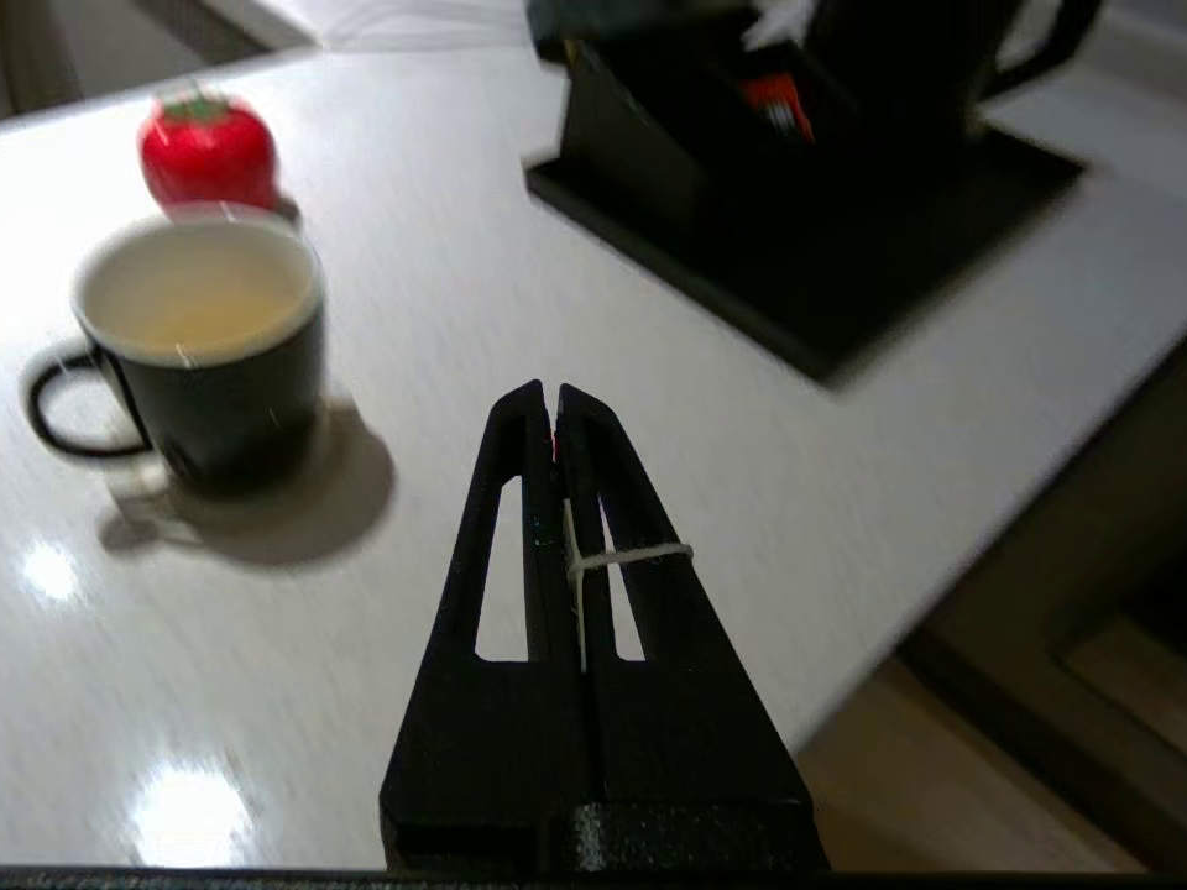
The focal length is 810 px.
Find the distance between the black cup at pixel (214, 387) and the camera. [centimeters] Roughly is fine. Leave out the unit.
30

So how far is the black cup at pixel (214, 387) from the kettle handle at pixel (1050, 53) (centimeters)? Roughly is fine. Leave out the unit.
60

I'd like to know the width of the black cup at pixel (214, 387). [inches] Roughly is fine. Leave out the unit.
4

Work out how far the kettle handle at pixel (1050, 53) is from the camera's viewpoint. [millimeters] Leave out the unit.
541

